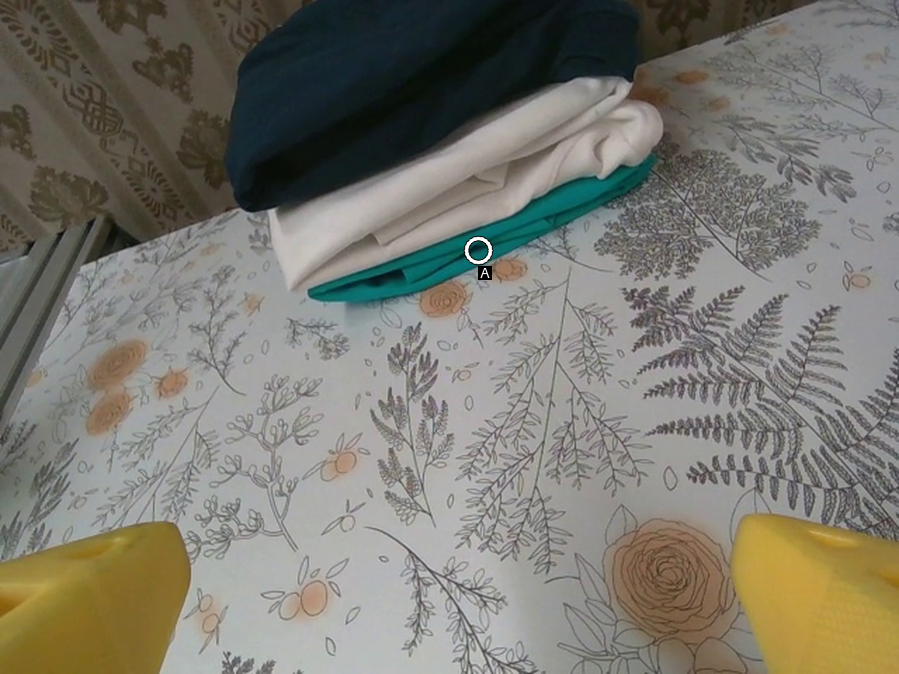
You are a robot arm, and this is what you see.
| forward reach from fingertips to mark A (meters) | 0.23 |
